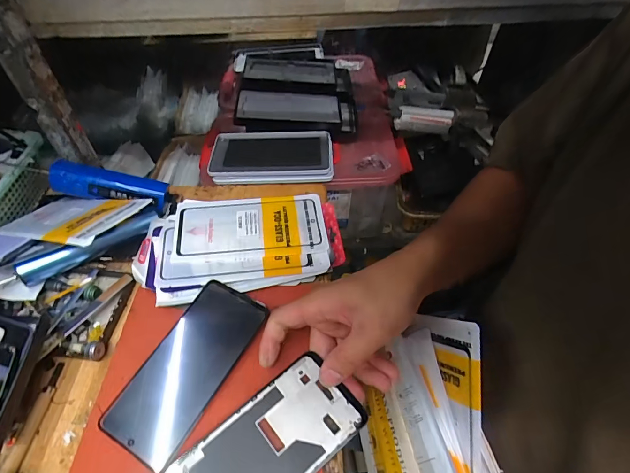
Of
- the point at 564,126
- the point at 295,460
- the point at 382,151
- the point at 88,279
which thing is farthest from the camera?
the point at 382,151

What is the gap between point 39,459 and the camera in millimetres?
270

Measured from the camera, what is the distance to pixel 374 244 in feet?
2.203

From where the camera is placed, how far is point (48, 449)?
0.275 m

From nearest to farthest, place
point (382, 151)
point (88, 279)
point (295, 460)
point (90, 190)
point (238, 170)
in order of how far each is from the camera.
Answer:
point (295, 460), point (88, 279), point (90, 190), point (238, 170), point (382, 151)

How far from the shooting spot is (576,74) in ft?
0.997

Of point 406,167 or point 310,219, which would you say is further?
point 406,167

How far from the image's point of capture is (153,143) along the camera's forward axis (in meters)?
0.741

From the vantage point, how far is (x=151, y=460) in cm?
27.0

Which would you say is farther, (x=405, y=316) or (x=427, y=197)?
(x=427, y=197)

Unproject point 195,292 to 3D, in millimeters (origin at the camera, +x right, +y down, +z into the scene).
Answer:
(-125, 59, 363)

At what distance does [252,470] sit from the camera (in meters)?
0.262

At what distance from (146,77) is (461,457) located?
0.879m

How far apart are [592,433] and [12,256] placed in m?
0.517

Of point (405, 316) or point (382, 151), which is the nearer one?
point (405, 316)

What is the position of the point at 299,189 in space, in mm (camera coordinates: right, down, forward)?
(-23, -61, 491)

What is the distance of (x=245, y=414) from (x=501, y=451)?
10.25 inches

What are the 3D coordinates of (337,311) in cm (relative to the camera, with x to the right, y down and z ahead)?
(1.7, 6.1, 29.0)

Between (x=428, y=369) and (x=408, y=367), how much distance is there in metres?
0.021

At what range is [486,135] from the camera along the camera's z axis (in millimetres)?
611

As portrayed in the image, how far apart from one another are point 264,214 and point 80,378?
25.3 centimetres

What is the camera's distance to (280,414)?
0.285 m

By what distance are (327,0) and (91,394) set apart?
413 millimetres
